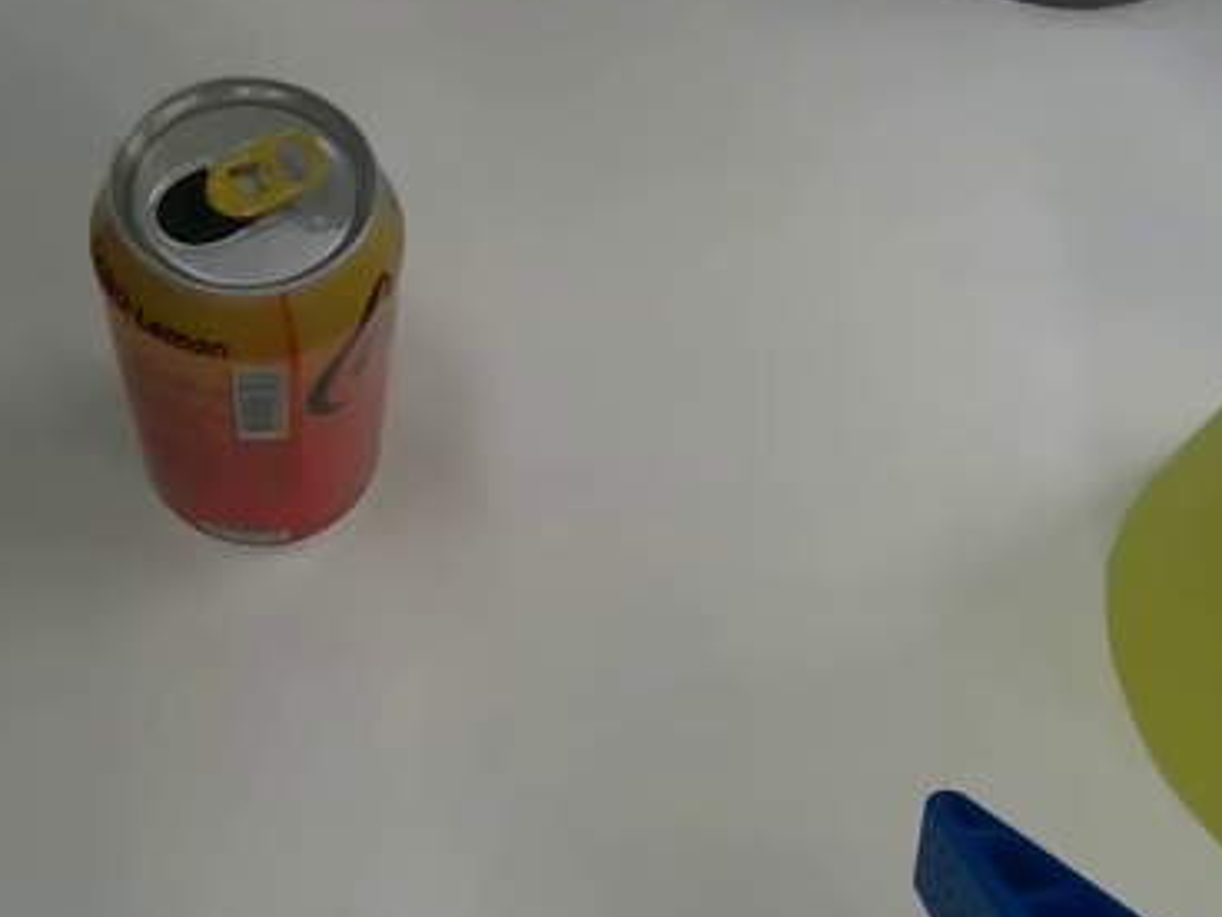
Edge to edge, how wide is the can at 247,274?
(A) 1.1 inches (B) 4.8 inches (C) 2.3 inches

(C)

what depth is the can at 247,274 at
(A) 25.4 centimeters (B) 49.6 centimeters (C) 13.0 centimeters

(A)

